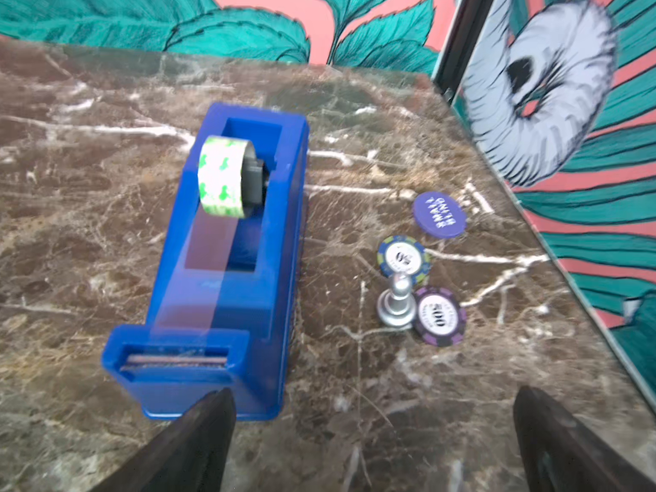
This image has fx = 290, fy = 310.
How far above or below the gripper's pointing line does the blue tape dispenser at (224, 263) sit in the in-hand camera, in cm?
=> 2.2 cm up
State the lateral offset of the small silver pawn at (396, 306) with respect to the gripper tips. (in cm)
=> 1.6 cm to the right
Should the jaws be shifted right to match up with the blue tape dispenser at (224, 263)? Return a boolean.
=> False
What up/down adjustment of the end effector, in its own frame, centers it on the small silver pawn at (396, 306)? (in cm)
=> 2.3 cm down
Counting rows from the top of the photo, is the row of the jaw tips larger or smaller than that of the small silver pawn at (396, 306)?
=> Larger
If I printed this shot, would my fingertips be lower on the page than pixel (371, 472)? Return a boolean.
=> False
